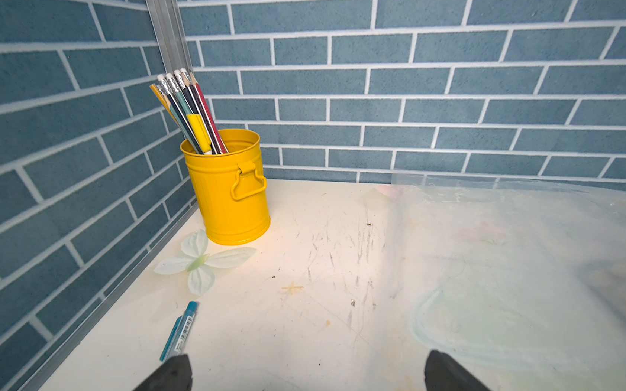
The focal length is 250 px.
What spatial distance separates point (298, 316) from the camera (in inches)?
9.40

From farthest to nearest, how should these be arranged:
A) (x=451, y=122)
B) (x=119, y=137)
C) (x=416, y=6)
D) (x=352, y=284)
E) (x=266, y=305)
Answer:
(x=451, y=122) > (x=416, y=6) > (x=119, y=137) > (x=352, y=284) > (x=266, y=305)

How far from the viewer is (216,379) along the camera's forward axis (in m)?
0.191

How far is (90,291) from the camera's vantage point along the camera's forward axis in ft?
0.948

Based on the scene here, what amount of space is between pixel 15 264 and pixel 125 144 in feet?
0.577

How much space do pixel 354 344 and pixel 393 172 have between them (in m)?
0.333

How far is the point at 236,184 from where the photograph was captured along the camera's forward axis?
287 mm

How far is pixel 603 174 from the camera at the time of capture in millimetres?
432

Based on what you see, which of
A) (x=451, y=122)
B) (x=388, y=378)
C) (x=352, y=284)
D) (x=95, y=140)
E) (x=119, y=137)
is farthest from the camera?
(x=451, y=122)

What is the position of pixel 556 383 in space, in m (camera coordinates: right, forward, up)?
(0.189, 0.186, -0.136)

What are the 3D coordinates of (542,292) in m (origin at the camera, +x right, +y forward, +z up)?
(0.238, 0.257, -0.095)

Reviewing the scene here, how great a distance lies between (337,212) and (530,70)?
0.338 meters

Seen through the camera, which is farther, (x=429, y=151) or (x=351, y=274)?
(x=429, y=151)

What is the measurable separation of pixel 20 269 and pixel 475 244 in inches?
19.38

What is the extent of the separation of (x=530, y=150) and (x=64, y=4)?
25.47 inches

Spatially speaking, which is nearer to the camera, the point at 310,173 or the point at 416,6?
the point at 416,6

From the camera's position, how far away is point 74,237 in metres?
0.273

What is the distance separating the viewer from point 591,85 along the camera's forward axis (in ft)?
1.239

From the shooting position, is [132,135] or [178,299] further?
[132,135]

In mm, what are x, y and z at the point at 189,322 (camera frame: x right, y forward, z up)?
(-120, 230, -116)

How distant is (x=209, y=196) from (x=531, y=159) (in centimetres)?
51.1

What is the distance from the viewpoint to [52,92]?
0.840 feet

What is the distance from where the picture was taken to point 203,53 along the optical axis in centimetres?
43.9
